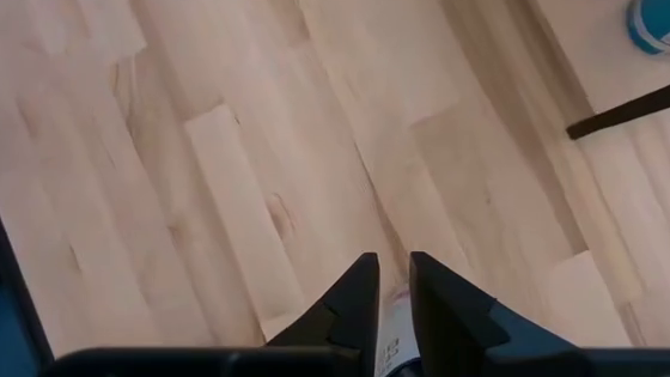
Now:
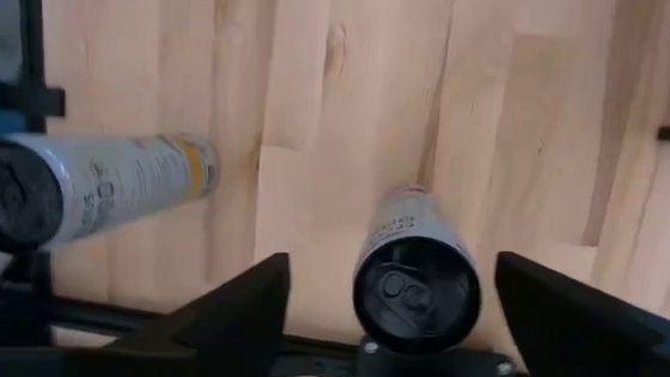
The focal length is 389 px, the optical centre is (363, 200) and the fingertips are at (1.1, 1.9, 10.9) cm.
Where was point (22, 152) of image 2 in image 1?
out of view
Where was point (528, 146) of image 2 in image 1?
[476, 203]
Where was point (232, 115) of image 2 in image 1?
[225, 314]
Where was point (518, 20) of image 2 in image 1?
[407, 112]
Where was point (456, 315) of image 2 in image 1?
out of view
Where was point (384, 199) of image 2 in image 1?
[385, 312]
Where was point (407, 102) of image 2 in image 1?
[358, 223]
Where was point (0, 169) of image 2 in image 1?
out of view
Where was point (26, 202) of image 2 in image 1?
out of view
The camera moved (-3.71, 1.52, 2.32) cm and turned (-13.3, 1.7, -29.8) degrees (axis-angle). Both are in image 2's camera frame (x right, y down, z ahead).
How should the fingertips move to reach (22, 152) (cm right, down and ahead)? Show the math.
Same point in image 1: out of view, so can't triangulate
Depth by eye: about 17.3 cm
Right of the camera: about -15.4 cm
Down from the camera: about -2.1 cm
From the fingertips = (right, down, depth) - fingertips = (-15.4, -2.1, 17.3) - (1.1, 1.9, 10.9) = (-16.5, -4.0, 6.4) cm
If I closed now, would that point be between the fingertips? no
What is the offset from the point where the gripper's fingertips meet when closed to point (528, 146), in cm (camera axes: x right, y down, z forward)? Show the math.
Same point in image 1: (476, 203)
Lens distortion: small
Without the rotation = (476, 203) rotated by (13.3, -1.7, 29.8) degrees = (471, 169)
Shift in x = 471 - 528 = -57 px
Pixels from centre = 471 - 363 = 108 px
Depth = (focal length * move right - pixels from centre * move ahead) / shift = (389 * (-3.71) - 108 * 2.32) / (-57) = (-1443.19 - 250.56) / (-57) = -1693.75 / (-57) = 29.7 cm
Right of the camera = (x - centre x) * depth / focal length = (528 - 363) * 29.7 / 389 = 12.6 cm
Down from the camera = (y - centre y) * depth / focal length = (146 - 200) * 29.7 / 389 = -4.1 cm
From the fingertips = (right, down, depth) - fingertips = (12.6, -4.1, 29.7) - (1.1, 1.9, 10.9) = (11.5, -6.0, 18.8) cm
If I closed now, would that point be between the fingertips? no
